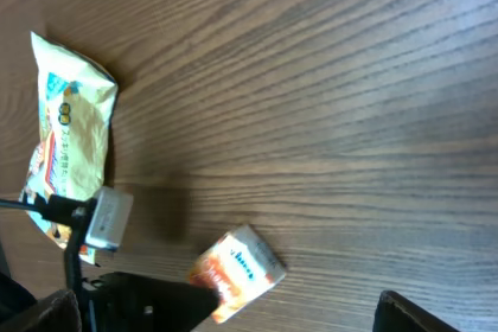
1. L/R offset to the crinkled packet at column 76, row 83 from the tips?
5.1 inches to the left to line up with the crinkled packet at column 76, row 83.
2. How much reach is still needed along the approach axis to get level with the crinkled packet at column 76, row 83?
I'd say 10.3 inches.
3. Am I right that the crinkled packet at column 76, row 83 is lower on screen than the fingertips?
No.
